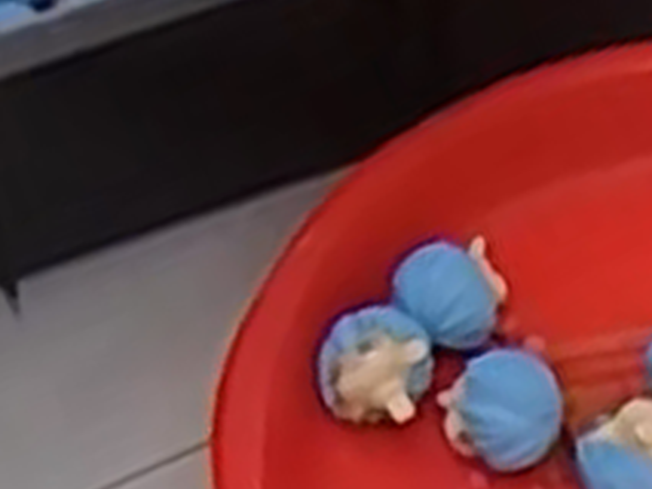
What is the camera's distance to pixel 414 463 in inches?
18.97

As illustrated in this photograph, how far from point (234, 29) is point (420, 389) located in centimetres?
12.6

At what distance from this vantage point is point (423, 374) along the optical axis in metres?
0.490

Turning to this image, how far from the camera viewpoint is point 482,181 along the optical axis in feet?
1.721

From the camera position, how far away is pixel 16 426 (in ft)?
1.674

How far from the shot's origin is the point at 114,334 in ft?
1.727

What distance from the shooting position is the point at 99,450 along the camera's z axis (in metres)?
0.501

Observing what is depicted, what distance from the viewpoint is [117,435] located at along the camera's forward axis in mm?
502

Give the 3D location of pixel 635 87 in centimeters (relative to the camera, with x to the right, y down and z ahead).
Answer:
(8.3, -4.2, 52.9)

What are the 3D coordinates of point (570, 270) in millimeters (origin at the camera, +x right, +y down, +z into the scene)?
(63, 7, 514)

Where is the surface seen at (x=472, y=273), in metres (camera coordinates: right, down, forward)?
(0.037, 0.007, 0.501)

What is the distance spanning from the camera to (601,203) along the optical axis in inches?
20.63

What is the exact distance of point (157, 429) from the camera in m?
0.502

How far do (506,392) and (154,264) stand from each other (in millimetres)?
115
